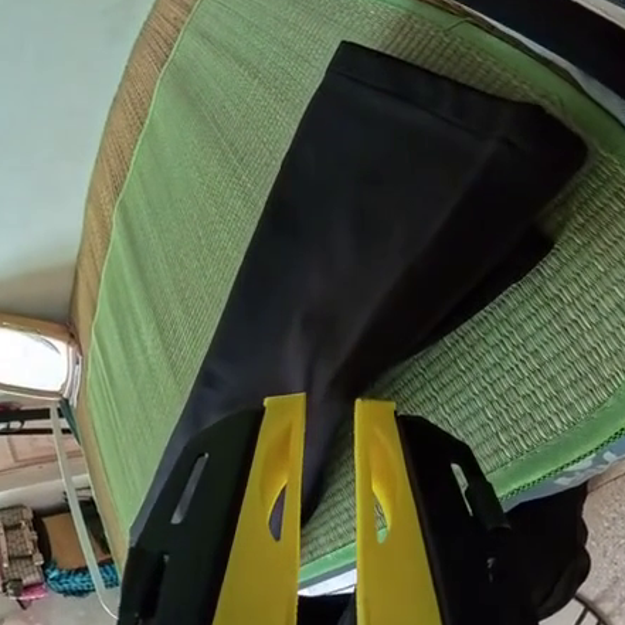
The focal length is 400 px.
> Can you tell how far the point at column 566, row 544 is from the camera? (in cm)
27.4
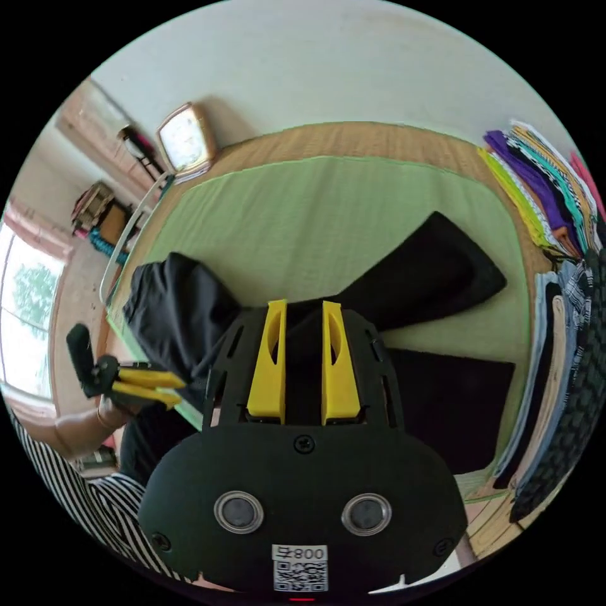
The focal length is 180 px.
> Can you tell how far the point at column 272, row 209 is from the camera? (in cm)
36.5
